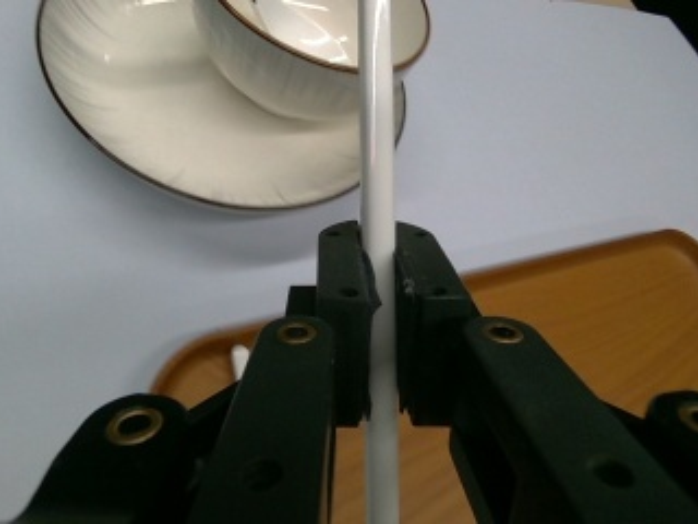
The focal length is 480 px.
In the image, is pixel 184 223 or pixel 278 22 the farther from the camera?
pixel 278 22

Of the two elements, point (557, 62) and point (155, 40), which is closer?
point (155, 40)

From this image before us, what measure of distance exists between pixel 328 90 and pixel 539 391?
175mm

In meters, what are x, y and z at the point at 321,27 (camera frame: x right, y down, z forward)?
(-0.015, -0.126, 0.254)

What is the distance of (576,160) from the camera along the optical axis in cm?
34.8

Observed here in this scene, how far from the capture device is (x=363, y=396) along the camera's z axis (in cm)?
8.4

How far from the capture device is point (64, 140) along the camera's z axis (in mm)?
215

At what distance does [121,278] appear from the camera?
0.20 m

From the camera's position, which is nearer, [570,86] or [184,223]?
[184,223]

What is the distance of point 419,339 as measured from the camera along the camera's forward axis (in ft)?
0.27

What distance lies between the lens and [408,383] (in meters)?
0.09

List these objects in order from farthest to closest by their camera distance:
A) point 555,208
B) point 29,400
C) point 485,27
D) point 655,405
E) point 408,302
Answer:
point 485,27 > point 555,208 > point 29,400 > point 408,302 > point 655,405

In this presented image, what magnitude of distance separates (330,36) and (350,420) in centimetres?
22.8

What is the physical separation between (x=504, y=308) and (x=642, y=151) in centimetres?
22.7

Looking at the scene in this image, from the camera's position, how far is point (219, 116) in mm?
243

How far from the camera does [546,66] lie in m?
0.38

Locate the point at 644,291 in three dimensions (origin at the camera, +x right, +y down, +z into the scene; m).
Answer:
(0.194, 0.019, 0.313)

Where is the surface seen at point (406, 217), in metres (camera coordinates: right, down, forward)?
(0.032, -0.025, 0.267)

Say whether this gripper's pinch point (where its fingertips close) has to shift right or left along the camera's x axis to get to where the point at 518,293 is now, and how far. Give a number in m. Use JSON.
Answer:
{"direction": "right", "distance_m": 0.089}

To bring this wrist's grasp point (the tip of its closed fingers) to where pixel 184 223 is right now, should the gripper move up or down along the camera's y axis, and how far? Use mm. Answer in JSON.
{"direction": "up", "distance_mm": 25}

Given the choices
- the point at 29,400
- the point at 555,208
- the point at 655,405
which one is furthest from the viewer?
the point at 555,208

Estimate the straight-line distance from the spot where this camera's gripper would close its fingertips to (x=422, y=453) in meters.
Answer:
0.13

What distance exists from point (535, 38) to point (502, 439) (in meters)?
0.42

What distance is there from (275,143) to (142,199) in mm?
74

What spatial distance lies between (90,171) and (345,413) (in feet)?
0.62

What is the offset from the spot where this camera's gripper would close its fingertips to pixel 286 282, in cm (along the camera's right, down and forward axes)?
(-3.7, 0.2, 11.1)

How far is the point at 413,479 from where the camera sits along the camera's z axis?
206mm
